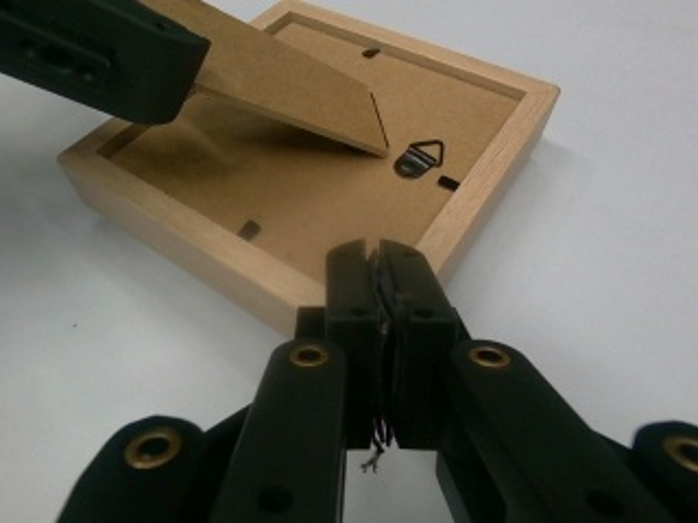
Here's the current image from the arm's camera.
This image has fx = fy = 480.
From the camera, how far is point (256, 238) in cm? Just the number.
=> 13.3
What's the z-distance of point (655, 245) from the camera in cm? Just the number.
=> 16.5
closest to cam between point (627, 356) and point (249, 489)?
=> point (249, 489)
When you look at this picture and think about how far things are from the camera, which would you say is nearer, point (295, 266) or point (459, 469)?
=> point (459, 469)
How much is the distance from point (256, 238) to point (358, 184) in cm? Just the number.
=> 3.6
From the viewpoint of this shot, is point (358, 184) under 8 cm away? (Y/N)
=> N
